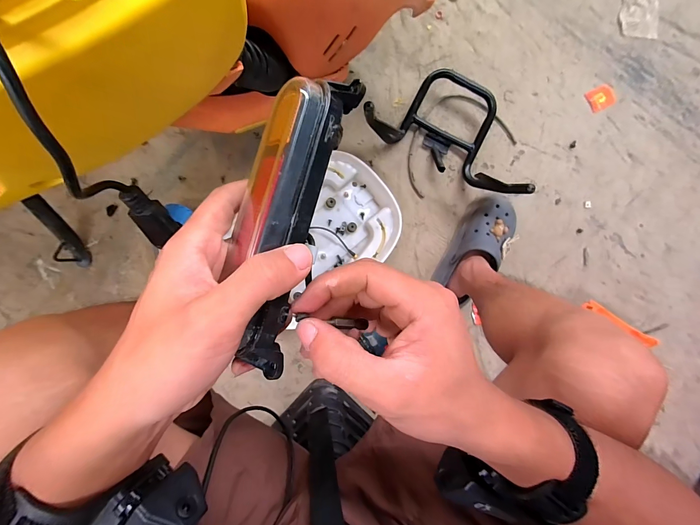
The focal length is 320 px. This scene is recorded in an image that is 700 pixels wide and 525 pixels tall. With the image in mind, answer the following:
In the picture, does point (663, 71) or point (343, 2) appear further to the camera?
point (663, 71)

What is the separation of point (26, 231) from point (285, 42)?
0.601 m

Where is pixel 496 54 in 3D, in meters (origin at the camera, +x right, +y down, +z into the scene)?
(0.341, -0.483, 0.739)

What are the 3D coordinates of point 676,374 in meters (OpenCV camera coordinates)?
(0.802, 0.276, 0.781)

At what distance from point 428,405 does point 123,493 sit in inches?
6.81

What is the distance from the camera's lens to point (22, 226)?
59.4 cm

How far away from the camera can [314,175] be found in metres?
0.167

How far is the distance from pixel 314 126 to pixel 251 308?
0.097 meters

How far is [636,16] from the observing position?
2.547 ft

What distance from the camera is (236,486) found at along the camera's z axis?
0.340m

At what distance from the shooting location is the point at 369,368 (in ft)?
0.502

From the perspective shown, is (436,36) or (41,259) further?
(436,36)

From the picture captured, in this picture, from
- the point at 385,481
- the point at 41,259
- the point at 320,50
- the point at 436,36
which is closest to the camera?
the point at 385,481

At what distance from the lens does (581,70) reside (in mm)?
764

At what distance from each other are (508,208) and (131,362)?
694mm

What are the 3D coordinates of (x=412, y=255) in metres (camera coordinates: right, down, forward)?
(0.137, -0.016, 0.696)

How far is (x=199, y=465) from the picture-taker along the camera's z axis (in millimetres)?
309

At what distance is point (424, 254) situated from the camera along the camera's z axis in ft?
2.296

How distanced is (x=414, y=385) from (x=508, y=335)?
0.281 metres

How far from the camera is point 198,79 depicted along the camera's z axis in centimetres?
26.3

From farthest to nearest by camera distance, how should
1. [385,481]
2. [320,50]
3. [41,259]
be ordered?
[41,259] → [320,50] → [385,481]

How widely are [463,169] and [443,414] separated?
2.147ft

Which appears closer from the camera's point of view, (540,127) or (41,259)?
(41,259)
